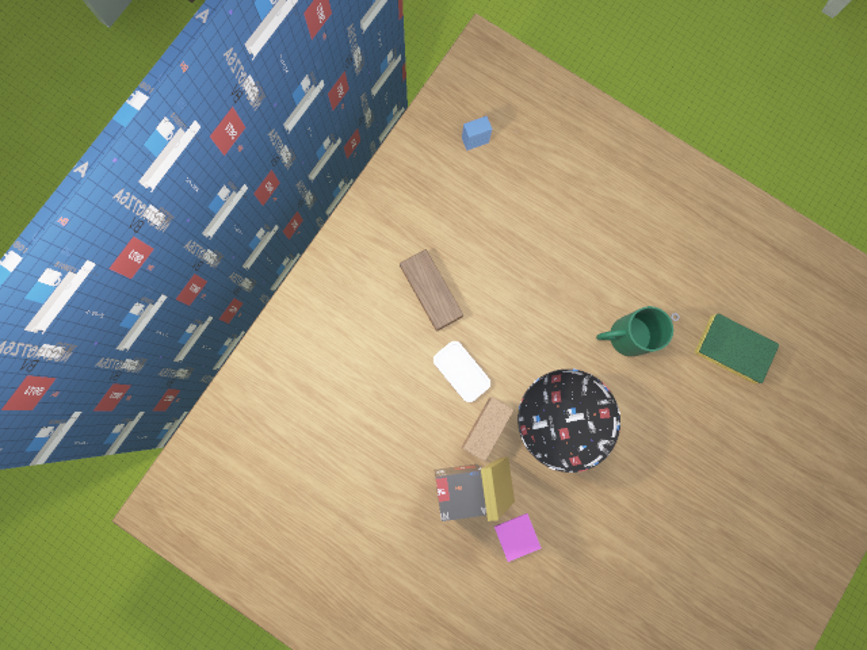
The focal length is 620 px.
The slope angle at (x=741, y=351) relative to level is 0 degrees.
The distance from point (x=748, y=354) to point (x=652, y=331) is 16.1 cm.
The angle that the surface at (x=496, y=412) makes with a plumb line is 90 degrees.
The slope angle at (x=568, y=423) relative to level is 0 degrees.
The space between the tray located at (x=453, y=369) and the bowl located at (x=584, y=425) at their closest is 6.4 cm.
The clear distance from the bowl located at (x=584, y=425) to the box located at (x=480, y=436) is 0.7 cm.
